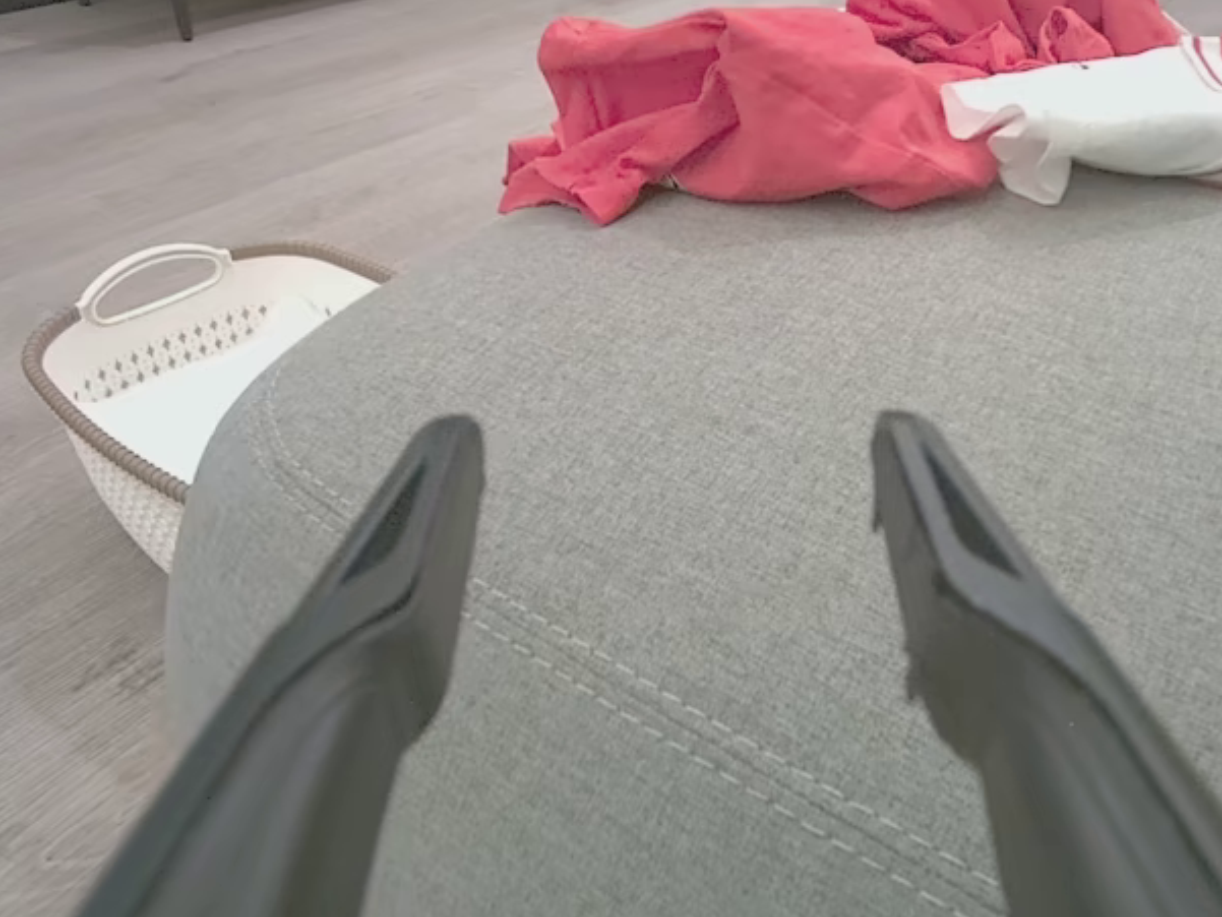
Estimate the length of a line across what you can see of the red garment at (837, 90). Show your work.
Physical span ≈ 28.9 cm
Edges: (510, 164), (1166, 16)
Apparent span = √((1166 − 510)² + (164 − 16)²) = 672 px
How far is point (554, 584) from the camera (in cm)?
24.2
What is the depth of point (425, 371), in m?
0.300
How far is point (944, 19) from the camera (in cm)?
43.8
